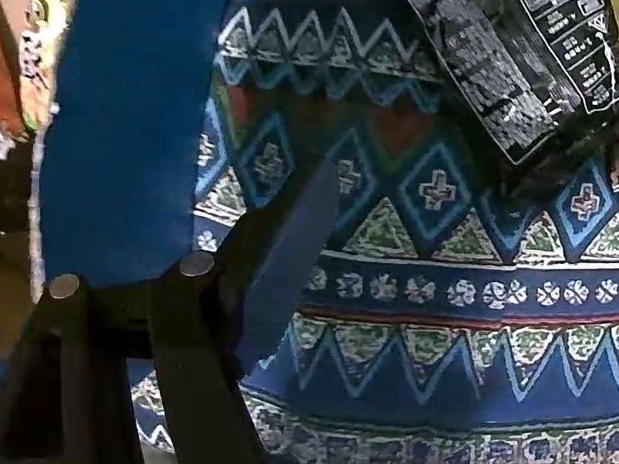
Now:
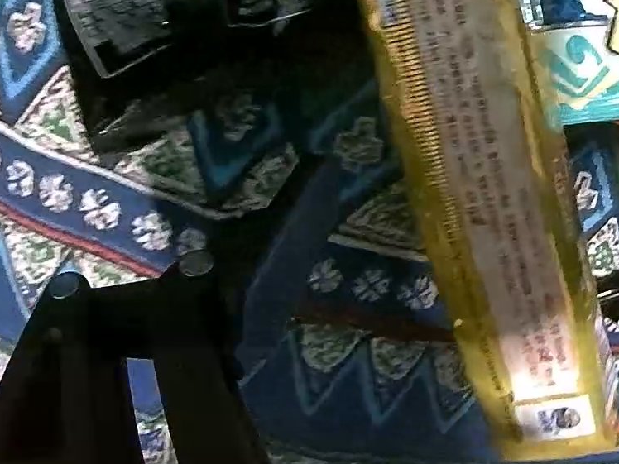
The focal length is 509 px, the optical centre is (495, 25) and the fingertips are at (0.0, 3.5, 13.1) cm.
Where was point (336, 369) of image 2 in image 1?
[592, 356]
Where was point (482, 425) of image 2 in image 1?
out of view
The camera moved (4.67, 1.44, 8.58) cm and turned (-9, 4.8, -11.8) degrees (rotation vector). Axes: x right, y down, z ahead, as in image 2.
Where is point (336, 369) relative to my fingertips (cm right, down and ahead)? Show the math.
In image 1: (592, 356)
Lens distortion: too large to triangulate
Estimated depth ≈ 12.1 cm
Right of the camera ≈ -4.7 cm
Down from the camera ≈ 10.3 cm
From the fingertips = (right, down, depth) - fingertips = (-4.7, 10.3, 12.1) - (0.0, 3.5, 13.1) = (-4.7, 6.8, -1.0) cm
If I closed now, would that point be between the fingertips? no
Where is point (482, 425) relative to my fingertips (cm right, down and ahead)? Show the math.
In image 1: out of view, so can't triangulate
Estimated depth ≈ 13.0 cm
Right of the camera ≈ -0.4 cm
Down from the camera ≈ 13.3 cm
From the fingertips = (right, down, depth) - fingertips = (-0.4, 13.3, 13.0) - (0.0, 3.5, 13.1) = (-0.4, 9.8, -0.1) cm
If I closed now, would that point be between the fingertips? no
